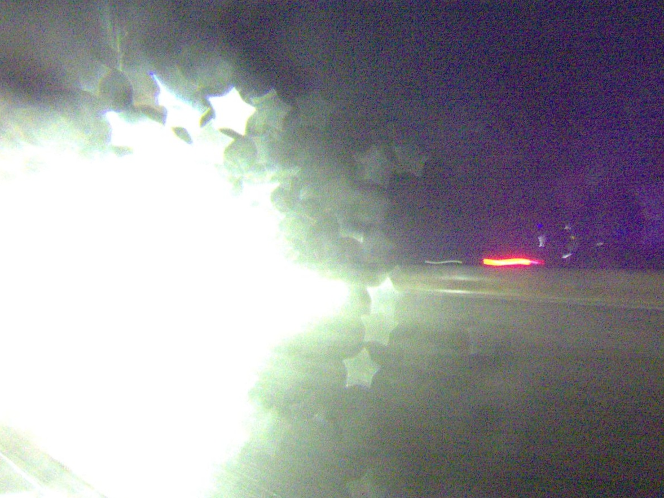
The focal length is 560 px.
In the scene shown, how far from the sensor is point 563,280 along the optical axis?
46.3ft

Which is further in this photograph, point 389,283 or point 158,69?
point 389,283

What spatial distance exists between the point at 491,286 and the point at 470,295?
0.74 m

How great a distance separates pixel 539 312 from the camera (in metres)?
11.2

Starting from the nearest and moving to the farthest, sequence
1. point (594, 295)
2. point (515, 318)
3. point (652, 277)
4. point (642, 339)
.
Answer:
point (642, 339) → point (515, 318) → point (652, 277) → point (594, 295)

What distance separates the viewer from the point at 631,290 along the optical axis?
1271 centimetres

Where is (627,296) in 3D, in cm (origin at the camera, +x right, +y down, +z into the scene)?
(706, 113, 1271)

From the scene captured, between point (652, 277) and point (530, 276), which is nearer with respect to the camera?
point (652, 277)

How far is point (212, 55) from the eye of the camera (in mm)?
1218

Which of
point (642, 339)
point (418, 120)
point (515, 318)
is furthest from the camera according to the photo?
point (515, 318)

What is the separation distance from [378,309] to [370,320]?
1726 millimetres

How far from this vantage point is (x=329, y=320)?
1122 cm

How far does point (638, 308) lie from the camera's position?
10975mm

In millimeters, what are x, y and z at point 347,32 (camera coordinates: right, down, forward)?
(39, -472, 1263)

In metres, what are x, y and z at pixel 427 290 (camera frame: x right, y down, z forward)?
(3.01, 1.25, 17.30)

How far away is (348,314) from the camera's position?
11.9m

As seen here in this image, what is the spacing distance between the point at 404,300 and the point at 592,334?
271 inches

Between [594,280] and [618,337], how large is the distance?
226 inches

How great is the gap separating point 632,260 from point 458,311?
4693 millimetres

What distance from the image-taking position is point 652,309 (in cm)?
1204

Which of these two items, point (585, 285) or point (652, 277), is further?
point (585, 285)

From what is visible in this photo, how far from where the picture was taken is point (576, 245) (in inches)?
2504

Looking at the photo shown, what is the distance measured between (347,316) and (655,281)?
7.28m
